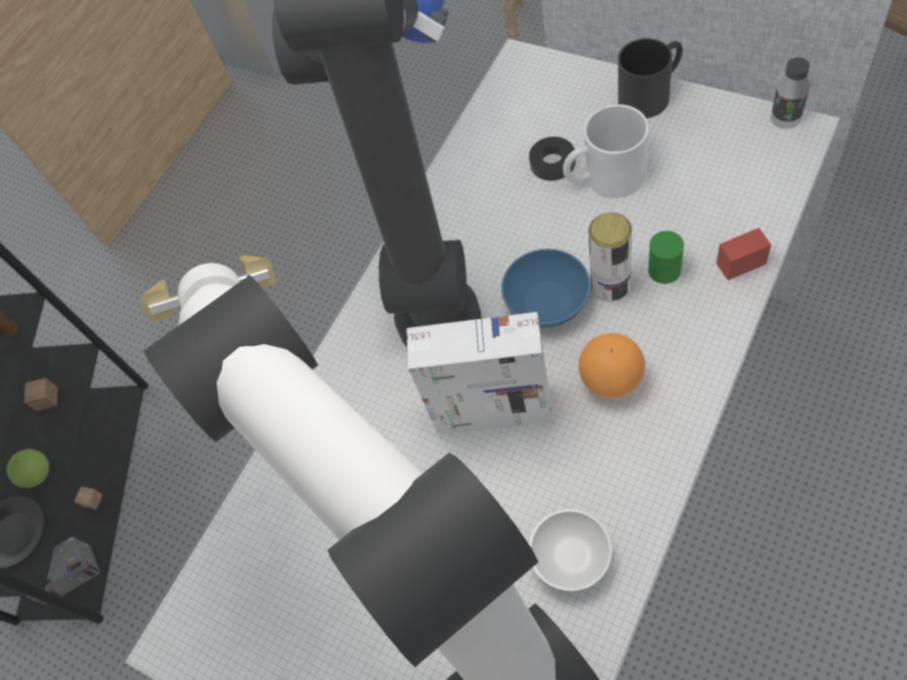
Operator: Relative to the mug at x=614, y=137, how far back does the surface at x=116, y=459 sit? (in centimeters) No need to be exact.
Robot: 77 cm
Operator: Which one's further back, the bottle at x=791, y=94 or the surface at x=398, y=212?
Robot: the bottle at x=791, y=94
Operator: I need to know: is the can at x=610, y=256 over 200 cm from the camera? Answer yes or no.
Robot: no
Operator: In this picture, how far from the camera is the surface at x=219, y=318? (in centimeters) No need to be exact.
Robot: 77 cm
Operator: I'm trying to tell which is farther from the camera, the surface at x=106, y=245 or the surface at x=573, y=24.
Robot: the surface at x=106, y=245
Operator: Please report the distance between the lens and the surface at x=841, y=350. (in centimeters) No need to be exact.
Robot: 192 cm
